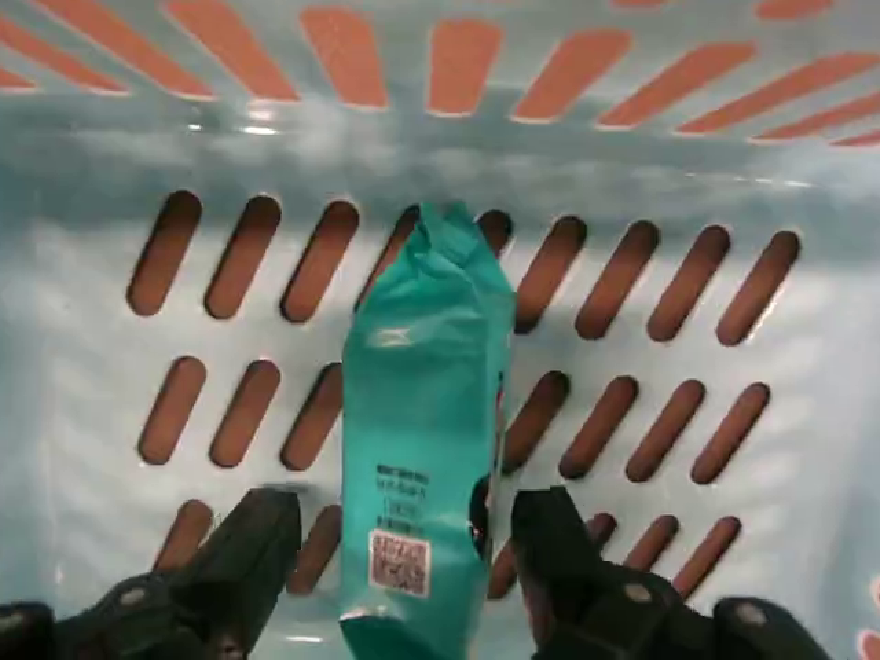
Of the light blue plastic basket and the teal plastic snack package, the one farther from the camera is the light blue plastic basket.
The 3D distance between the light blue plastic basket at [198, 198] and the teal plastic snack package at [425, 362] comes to 8.4 centimetres.
